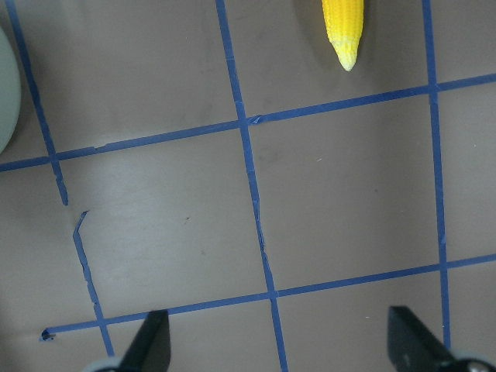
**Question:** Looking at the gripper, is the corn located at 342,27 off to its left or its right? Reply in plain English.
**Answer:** Measured against the claw, the corn located at 342,27 lies right.

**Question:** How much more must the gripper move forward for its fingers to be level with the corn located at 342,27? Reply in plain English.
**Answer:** Measured along the approach axis, the fingertips are short of the corn located at 342,27 by 24.6 cm.

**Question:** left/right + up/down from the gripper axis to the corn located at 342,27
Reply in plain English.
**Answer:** In the gripper frame, pointing the fingers straight at the corn located at 342,27 calls for a shift of 8.5 cm right and 20.4 cm up.

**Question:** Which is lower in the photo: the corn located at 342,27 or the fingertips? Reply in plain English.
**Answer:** In the photo, the fingertips appear lower than the corn located at 342,27.

